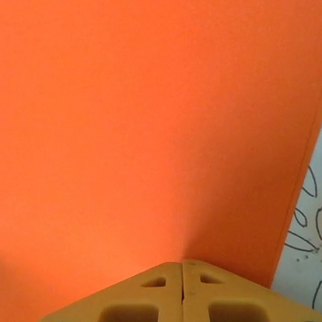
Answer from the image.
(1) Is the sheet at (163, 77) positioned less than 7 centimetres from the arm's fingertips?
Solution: yes
